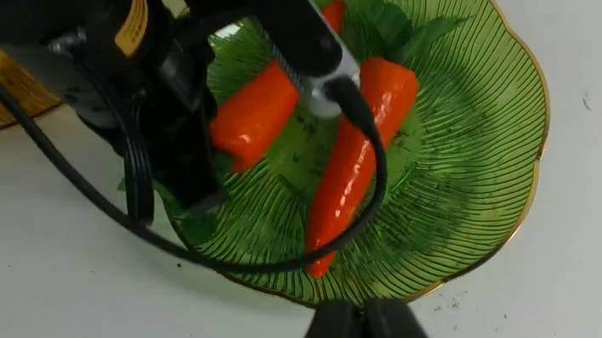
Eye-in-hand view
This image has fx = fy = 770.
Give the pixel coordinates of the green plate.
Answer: (473, 92)
